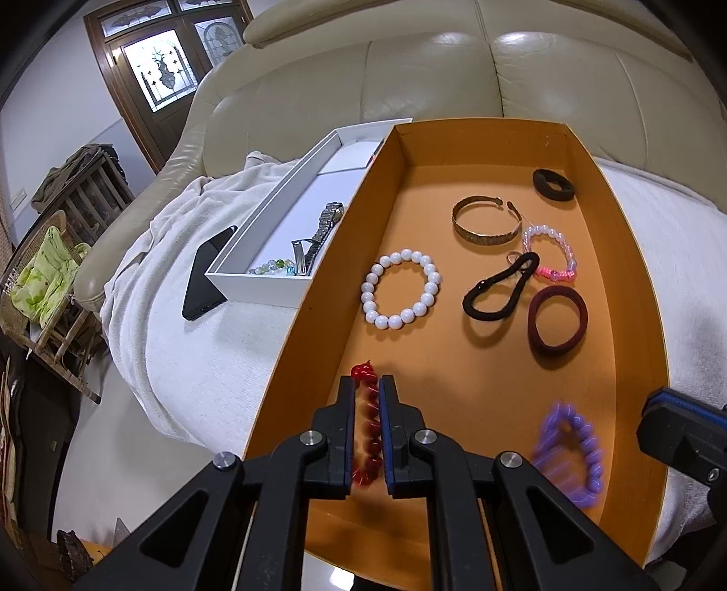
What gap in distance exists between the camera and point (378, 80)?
0.362 m

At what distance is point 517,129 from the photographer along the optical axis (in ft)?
0.704

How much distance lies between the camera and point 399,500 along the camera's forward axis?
0.130 metres

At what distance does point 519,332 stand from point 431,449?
0.121m

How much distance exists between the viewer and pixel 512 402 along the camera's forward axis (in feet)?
0.453

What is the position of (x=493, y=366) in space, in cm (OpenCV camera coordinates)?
(7.8, 3.3, 15.3)

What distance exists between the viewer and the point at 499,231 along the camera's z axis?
0.204 metres

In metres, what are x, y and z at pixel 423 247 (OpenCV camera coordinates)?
(0.050, -0.054, 0.222)

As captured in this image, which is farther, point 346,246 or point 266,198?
point 266,198

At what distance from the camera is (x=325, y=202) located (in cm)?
31.2

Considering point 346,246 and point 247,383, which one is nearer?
point 346,246

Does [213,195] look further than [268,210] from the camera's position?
Yes

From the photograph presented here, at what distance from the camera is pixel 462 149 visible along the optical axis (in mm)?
261

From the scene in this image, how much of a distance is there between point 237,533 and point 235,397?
0.177m

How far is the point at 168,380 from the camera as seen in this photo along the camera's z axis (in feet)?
0.831

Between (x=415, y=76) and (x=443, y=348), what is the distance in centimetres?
45.7

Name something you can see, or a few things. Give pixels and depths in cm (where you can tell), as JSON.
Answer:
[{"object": "purple bead bracelet", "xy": [570, 455]}, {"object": "phone", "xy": [198, 291], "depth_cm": 27.9}, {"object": "red bead bracelet", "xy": [370, 428]}, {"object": "white bead bracelet", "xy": [401, 289]}, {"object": "watch", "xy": [325, 227], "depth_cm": 26.8}, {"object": "white box", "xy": [255, 284], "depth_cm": 21.4}]

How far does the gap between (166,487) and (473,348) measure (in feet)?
3.061
